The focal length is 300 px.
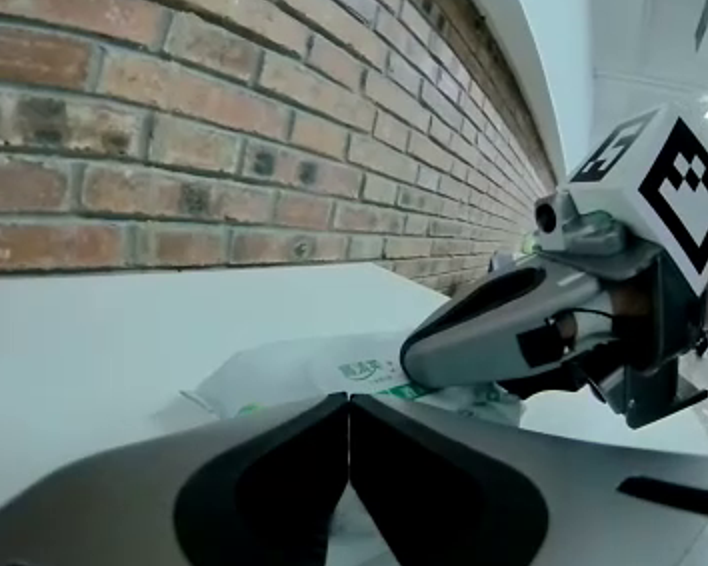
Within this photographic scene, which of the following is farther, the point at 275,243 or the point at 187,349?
the point at 275,243

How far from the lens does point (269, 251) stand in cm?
44.3

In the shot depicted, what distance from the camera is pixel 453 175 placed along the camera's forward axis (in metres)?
0.814

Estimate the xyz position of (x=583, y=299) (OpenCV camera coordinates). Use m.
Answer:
(0.101, 0.009, 0.116)

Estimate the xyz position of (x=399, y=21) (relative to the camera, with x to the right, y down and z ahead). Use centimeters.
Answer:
(8.7, -49.1, 44.4)

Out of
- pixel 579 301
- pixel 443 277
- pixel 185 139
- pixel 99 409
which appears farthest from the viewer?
pixel 443 277

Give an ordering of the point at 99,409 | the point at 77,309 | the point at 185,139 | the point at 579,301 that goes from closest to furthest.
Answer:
the point at 579,301
the point at 99,409
the point at 77,309
the point at 185,139

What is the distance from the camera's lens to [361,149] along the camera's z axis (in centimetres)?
50.6

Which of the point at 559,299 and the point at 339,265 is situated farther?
the point at 339,265

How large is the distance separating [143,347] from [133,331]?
24mm

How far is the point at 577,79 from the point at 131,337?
7.621 ft

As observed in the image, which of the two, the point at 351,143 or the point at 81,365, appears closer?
the point at 81,365

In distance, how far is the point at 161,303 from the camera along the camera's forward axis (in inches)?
10.98

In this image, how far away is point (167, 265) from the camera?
1.093 feet

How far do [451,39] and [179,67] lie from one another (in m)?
0.646

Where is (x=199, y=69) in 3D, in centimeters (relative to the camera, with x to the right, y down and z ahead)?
(-17.5, -23.7, 26.6)

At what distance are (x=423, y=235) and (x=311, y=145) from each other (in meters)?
0.459

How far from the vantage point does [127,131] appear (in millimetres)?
242

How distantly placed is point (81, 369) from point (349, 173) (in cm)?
46.3

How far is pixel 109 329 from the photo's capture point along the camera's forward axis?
0.700 feet

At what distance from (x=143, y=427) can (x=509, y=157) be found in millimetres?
1448

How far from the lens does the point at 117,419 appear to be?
14.9 cm

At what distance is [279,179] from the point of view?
40.7cm
